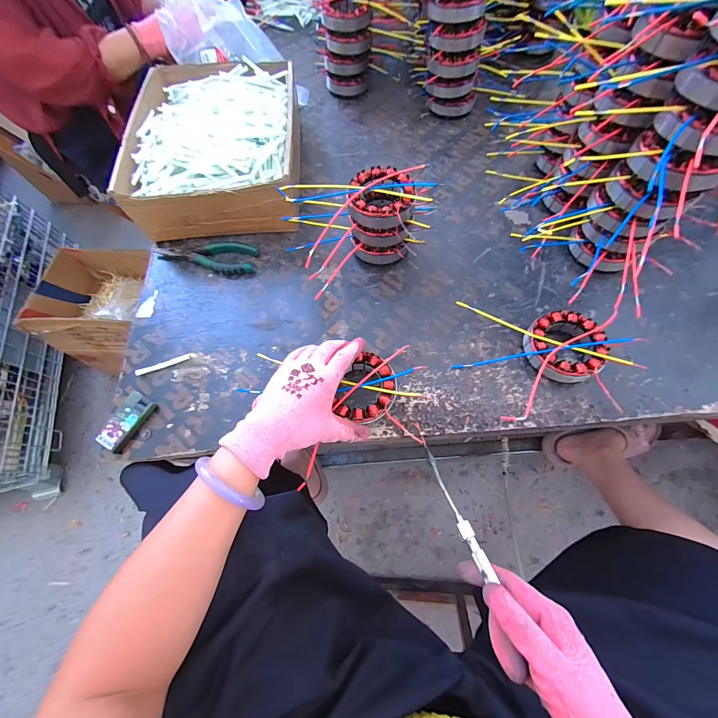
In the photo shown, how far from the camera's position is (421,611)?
729mm

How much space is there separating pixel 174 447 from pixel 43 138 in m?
0.852

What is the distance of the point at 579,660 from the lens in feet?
0.747

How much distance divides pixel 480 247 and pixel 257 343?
0.355 metres

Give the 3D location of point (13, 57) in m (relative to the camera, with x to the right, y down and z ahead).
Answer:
(-0.619, -0.541, 0.568)

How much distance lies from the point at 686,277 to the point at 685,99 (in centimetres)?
24.4

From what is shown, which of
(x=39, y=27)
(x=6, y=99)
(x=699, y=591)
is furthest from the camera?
(x=6, y=99)

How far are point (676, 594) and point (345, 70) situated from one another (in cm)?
97.5

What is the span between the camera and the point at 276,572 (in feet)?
0.971

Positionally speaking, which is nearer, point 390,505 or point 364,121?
point 364,121

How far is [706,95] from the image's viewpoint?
0.266 m

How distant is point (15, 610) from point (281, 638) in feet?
3.310

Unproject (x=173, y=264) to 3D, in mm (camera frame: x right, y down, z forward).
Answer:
(-279, -143, 477)

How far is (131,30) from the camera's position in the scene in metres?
0.592

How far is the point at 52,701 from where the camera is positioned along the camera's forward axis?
0.204 meters

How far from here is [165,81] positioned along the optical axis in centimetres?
54.5

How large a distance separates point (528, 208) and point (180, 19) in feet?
2.140

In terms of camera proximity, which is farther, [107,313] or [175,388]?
[107,313]

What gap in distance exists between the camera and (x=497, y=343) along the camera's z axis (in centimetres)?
40.9

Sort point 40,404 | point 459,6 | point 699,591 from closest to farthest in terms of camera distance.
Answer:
point 699,591 < point 459,6 < point 40,404

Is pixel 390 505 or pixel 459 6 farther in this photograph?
pixel 390 505

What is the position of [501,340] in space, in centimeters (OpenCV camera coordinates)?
(18.4, -2.3, 41.1)

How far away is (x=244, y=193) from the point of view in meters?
0.430
